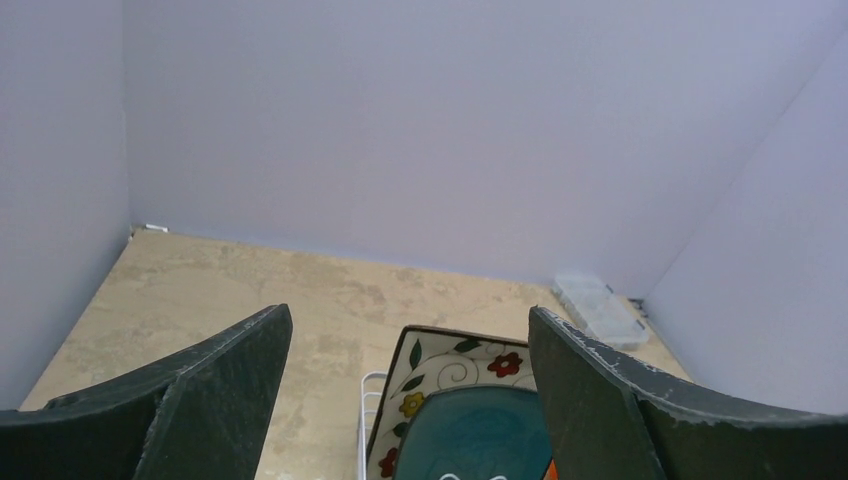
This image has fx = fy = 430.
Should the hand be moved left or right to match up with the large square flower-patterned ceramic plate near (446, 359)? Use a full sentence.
The side of the gripper that the large square flower-patterned ceramic plate is on is the right.
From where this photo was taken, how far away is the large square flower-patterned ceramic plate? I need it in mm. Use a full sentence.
Measured from the camera, the large square flower-patterned ceramic plate is 475 millimeters away.
